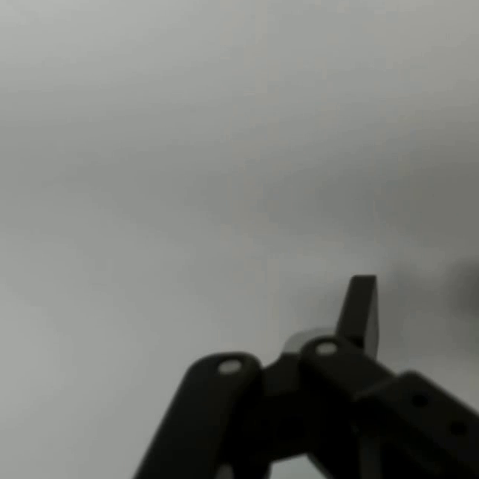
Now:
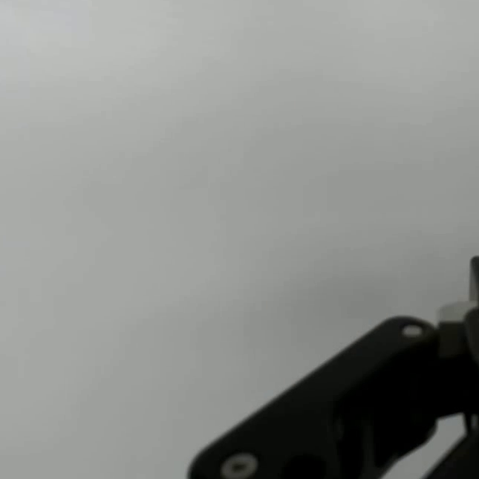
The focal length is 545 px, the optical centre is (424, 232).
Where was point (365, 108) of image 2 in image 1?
[381, 180]
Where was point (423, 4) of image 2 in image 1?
[464, 58]
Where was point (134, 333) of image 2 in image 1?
[99, 408]
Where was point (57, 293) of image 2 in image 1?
[6, 361]
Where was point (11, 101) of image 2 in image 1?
out of view
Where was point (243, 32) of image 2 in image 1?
[229, 75]
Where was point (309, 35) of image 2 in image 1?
[314, 85]
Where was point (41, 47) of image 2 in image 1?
out of view
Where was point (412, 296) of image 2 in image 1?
hidden
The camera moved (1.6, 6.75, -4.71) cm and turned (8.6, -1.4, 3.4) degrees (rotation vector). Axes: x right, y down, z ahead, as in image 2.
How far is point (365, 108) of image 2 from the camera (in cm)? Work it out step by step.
In image 1: (381, 180)
Lens distortion: small
Corrected for the turn = (381, 180) rotated by (-8.6, 1.4, -3.4) degrees = (394, 264)
Shift in y = 264 - 108 = 156 px
Pixels from centre = 264 - 232 = 32 px
Depth = (focal length * move down - pixels from centre * move ahead) / shift = (545 * 6.75 - 32 * (-4.71)) / 156 = (3678.75 - (-150.72)) / 156 = 3829.47 / 156 = 24.5 cm
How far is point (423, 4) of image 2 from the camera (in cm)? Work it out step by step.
In image 1: (464, 58)
Lens distortion: small
Corrected for the turn = (464, 58) rotated by (-8.6, 1.4, -3.4) degrees = (468, 142)
Shift in y = 142 - 4 = 138 px
Pixels from centre = 142 - 232 = -90 px
Depth = (focal length * move down - pixels from centre * move ahead) / shift = (545 * 6.75 - (-90) * (-4.71)) / 138 = (3678.75 - 423.9) / 138 = 3254.85 / 138 = 23.6 cm
